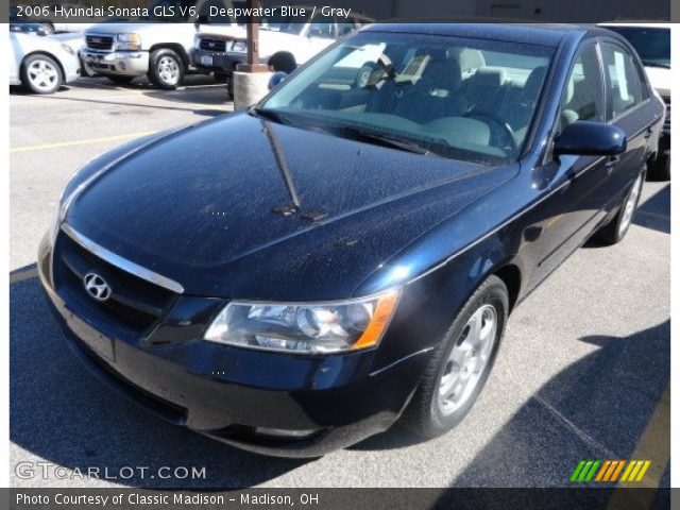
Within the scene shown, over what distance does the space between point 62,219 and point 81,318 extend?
525 mm

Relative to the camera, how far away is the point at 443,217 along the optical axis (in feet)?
7.26

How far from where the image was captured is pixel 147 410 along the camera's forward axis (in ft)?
6.88

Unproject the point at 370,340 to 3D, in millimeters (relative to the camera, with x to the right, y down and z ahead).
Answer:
(101, 285, 1913)

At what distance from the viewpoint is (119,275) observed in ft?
6.68

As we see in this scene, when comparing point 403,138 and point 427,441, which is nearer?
point 427,441

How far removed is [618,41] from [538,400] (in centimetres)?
287

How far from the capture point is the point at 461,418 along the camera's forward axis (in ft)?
8.50

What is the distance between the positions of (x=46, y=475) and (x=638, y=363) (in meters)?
2.99

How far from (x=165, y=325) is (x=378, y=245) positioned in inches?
30.7

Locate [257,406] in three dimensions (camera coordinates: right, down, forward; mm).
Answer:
(-268, 493, 1868)

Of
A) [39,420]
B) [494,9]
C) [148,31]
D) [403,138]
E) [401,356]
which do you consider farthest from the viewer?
[494,9]

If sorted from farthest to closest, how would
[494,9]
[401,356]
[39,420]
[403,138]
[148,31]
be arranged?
[494,9], [148,31], [403,138], [39,420], [401,356]

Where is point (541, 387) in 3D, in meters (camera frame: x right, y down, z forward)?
(1.03, 0.68, 2.93)

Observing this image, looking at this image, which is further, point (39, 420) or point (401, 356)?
point (39, 420)

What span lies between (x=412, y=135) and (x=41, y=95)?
9327 mm

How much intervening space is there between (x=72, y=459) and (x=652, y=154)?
198 inches

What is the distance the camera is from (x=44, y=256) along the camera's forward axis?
2.46m

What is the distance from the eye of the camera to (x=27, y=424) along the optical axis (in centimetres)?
240

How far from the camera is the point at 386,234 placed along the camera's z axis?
6.88 feet

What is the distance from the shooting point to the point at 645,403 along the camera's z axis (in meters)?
2.90

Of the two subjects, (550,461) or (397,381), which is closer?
(397,381)

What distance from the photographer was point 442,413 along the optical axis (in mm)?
2436
